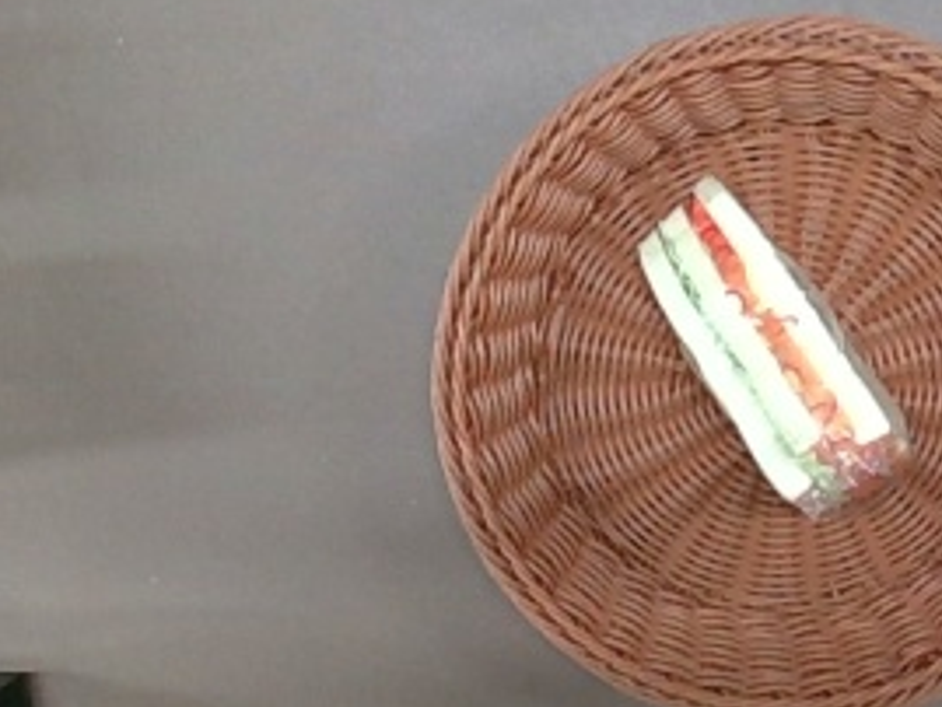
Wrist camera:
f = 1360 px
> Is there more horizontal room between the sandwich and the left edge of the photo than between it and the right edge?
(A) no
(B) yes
(B) yes
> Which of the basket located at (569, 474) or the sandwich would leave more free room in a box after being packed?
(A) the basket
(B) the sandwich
(B) the sandwich
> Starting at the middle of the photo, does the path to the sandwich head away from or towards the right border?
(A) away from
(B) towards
(B) towards
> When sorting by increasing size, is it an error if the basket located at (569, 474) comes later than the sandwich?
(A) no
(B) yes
(A) no
